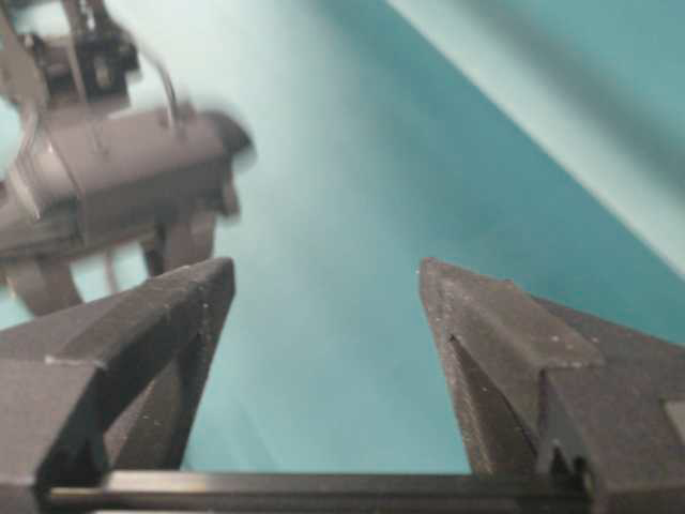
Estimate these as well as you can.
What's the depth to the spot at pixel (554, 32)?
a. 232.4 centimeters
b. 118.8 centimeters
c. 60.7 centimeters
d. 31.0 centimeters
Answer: c
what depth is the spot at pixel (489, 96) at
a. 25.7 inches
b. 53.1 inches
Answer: a
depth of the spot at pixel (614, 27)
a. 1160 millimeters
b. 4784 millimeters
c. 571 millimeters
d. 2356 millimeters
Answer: c
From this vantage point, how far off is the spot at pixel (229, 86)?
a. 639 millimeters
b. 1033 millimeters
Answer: a
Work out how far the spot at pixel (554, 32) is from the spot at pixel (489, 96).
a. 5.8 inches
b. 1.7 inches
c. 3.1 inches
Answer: c
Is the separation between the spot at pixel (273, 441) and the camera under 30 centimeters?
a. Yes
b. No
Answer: b
